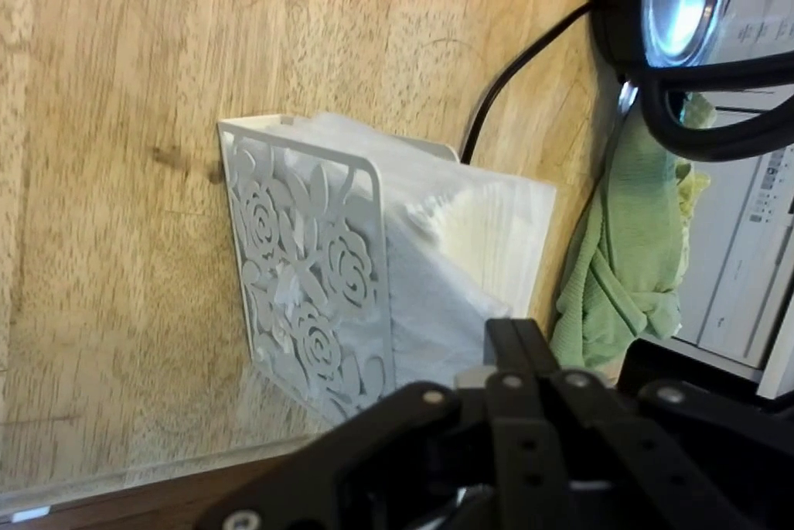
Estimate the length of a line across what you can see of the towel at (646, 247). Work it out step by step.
Physical size ≈ 12.0 cm
Endpoints: (575, 233), (687, 255)
Apparent size = √((687 - 575)² + (255 - 233)²) = 114 px
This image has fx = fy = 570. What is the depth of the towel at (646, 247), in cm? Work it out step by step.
Depth = focal length · physical size / apparent size = 570 · 12.0 / 114 = 60.0 cm
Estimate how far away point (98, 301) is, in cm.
29.4
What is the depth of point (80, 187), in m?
0.273
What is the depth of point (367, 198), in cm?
21.2
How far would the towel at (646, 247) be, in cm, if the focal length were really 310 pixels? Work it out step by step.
Depth = focal length · physical size / apparent size = 310 · 12.0 / 114 = 32.6 cm
